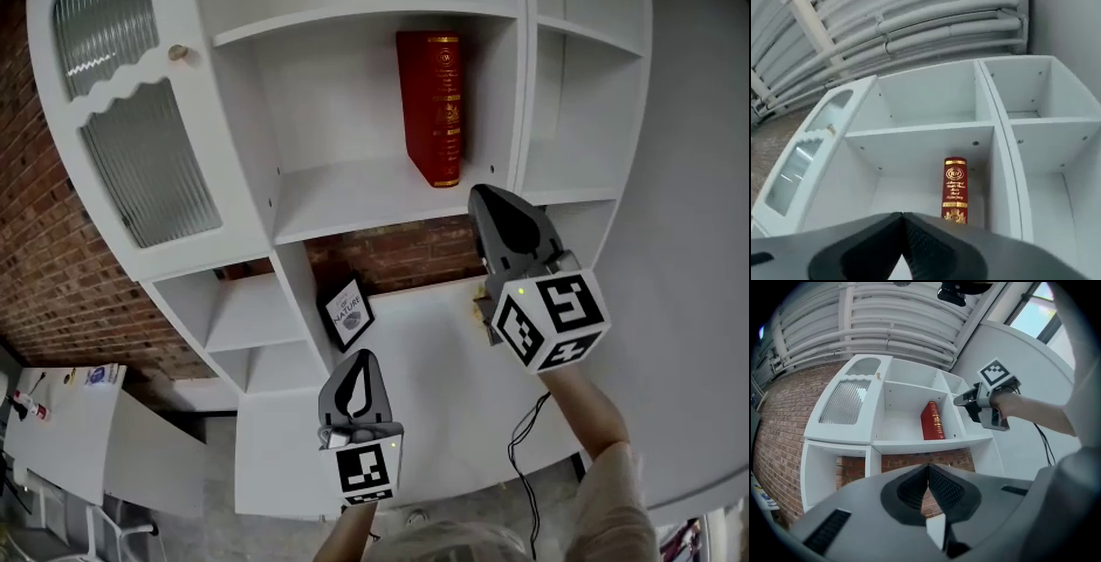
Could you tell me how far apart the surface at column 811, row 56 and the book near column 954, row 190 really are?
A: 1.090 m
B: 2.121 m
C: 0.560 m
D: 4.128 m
B
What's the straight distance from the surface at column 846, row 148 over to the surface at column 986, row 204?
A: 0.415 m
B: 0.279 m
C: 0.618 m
A
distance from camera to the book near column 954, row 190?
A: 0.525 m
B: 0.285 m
B
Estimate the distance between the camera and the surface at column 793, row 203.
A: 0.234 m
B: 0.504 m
A
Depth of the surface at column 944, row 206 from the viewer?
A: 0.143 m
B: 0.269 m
B
